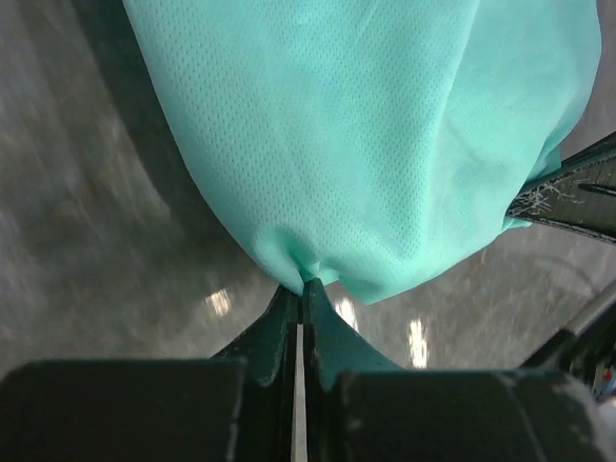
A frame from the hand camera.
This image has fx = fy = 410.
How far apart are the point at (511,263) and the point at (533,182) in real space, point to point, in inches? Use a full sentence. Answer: The actual distance between the point at (511,263) and the point at (533,182) is close to 3.1 inches.
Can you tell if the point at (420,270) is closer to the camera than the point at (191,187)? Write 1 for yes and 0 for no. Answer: 0
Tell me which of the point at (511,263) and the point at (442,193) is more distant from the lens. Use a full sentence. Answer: Of the point at (511,263) and the point at (442,193), the more distant from the viewpoint is the point at (511,263).
